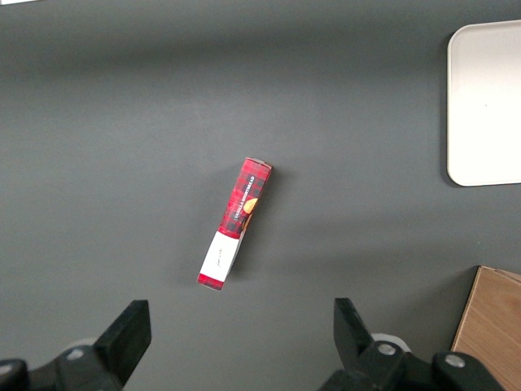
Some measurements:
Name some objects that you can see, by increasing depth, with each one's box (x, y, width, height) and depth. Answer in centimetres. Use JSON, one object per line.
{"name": "red plaid box", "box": [197, 158, 75, 132], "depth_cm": 47.5}
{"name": "brown wooden box", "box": [452, 266, 69, 125], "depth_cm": 50.7}
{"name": "white tray", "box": [448, 20, 73, 166], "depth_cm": 52.1}

